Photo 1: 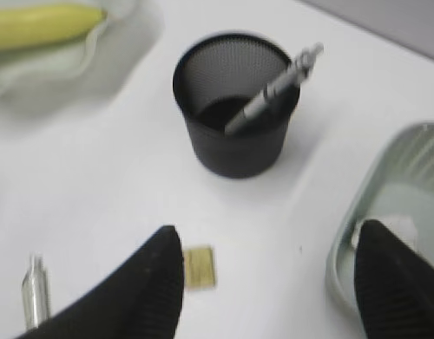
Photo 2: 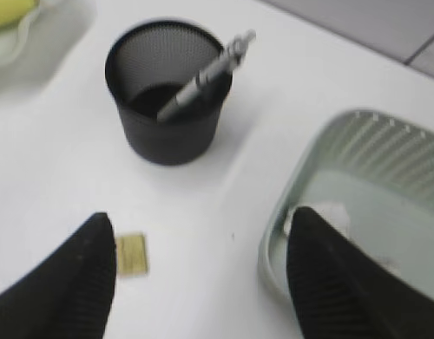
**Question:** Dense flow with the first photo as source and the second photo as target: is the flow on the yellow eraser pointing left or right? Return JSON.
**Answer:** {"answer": "left"}

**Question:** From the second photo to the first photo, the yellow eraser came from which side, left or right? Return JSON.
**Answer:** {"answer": "left"}

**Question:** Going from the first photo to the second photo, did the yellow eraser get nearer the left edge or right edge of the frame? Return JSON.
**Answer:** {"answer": "left edge"}

